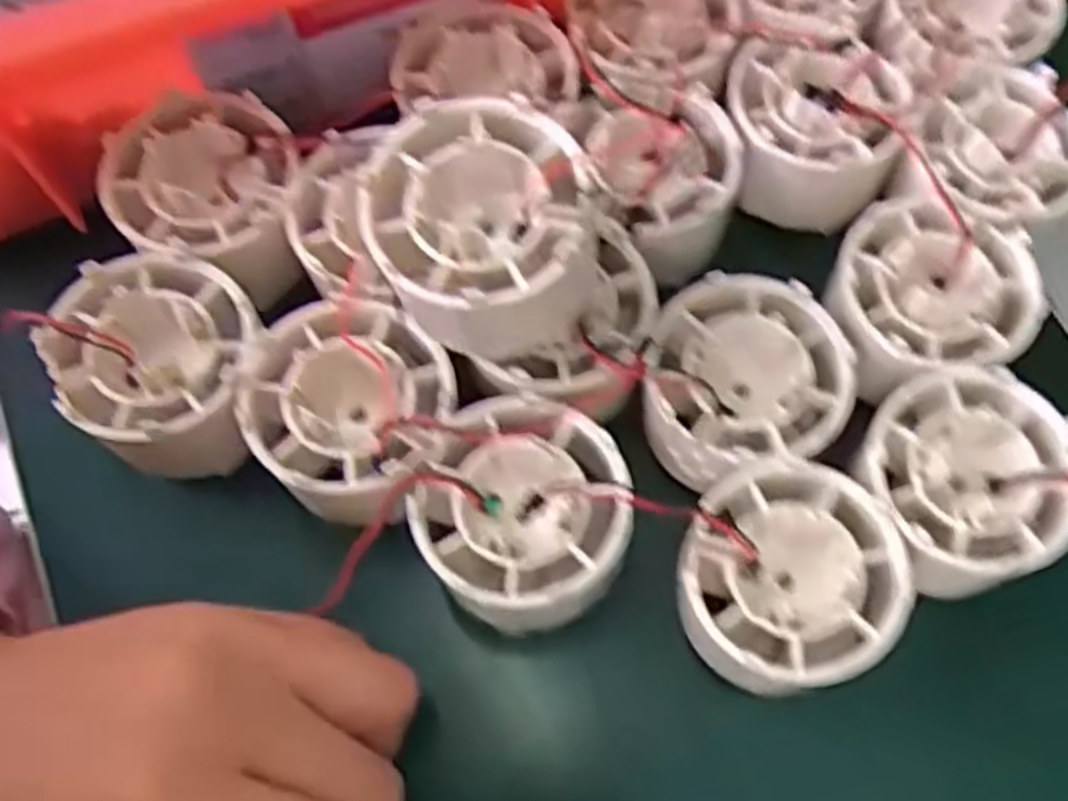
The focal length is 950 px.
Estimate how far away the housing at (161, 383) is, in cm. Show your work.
Endpoints: (30, 336), (256, 336)
True size ≈ 6.0 cm
Size in the image = 256 - 30 = 226 px
Distance from the camera = focal length · true size / size in the image = 950 · 6.0 / 226 = 25.2 cm
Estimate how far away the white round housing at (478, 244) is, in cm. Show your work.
Endpoints: (476, 97), (478, 359)
True size ≈ 6.2 cm
Size in the image = √((478 - 476)² + (359 - 97)²) = 262 px
Distance from the camera = focal length · true size / size in the image = 950 · 6.2 / 262 = 22.5 cm
